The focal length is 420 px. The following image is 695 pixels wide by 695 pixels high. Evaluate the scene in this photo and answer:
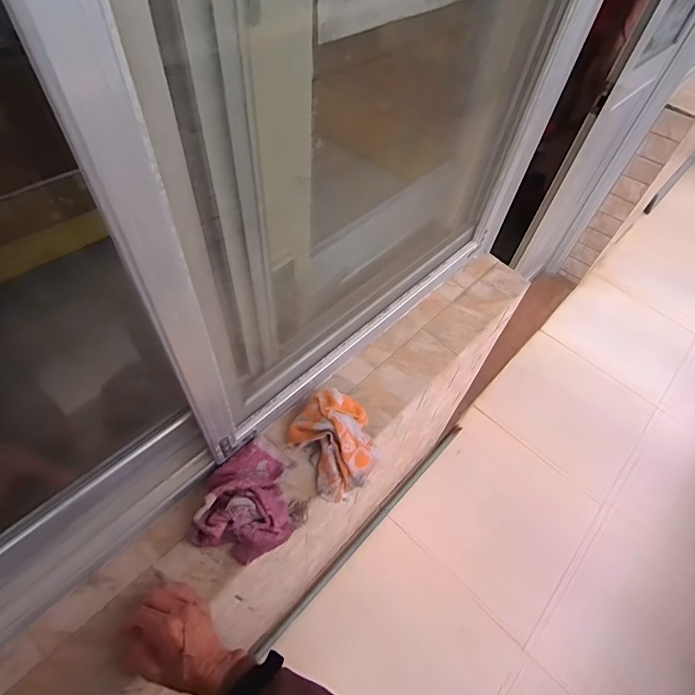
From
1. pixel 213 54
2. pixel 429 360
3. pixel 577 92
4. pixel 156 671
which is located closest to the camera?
pixel 213 54

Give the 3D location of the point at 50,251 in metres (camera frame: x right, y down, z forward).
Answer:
(-1.303, -0.421, 1.848)

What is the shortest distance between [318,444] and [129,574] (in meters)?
0.307

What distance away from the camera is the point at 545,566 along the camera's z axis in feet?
5.120

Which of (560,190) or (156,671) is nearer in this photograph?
(156,671)

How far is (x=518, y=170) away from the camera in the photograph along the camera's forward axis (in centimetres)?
83.5

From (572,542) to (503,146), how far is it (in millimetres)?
1475

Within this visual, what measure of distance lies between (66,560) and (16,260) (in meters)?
1.717

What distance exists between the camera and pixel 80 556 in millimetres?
541

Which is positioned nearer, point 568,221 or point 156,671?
point 156,671

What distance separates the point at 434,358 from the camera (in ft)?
2.681

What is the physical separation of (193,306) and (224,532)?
34.8 cm

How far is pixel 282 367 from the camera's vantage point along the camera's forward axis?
2.076ft

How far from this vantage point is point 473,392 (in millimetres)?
1873

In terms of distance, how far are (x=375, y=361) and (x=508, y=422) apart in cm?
157.9

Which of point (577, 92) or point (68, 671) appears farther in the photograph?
point (577, 92)

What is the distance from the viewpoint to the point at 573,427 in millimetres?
1969

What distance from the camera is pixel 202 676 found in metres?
0.458

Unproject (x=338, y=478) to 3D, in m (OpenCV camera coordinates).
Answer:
(-0.014, 0.199, 0.641)

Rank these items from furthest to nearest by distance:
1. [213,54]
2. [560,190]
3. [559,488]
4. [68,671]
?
1. [559,488]
2. [560,190]
3. [68,671]
4. [213,54]

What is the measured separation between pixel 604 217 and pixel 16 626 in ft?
8.408

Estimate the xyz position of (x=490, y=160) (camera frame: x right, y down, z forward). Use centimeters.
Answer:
(26.8, -35.0, 79.0)

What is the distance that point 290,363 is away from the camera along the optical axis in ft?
2.097
